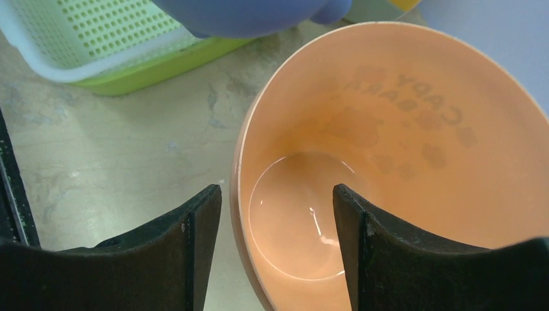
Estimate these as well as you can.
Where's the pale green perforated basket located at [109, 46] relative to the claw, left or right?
left

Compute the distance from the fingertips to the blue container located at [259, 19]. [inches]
4.9 inches

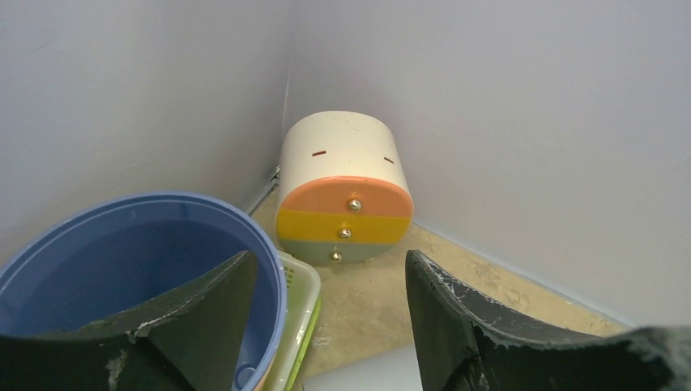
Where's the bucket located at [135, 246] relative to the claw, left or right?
left

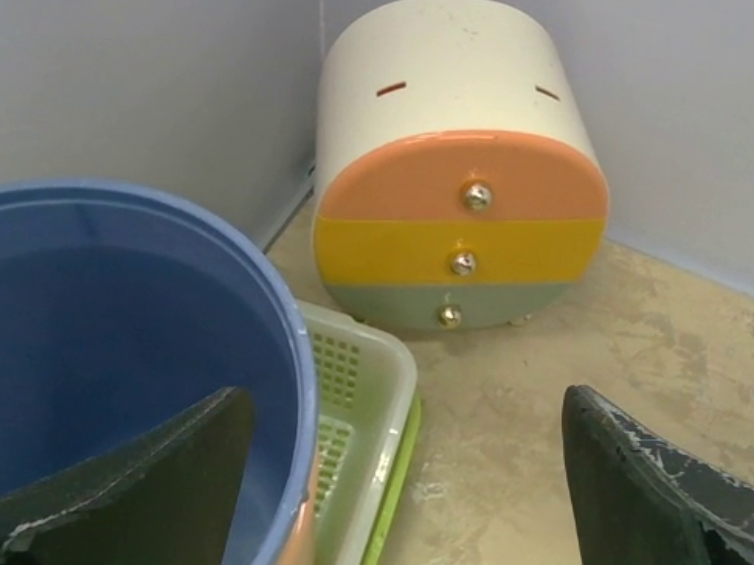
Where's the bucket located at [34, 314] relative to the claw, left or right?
left

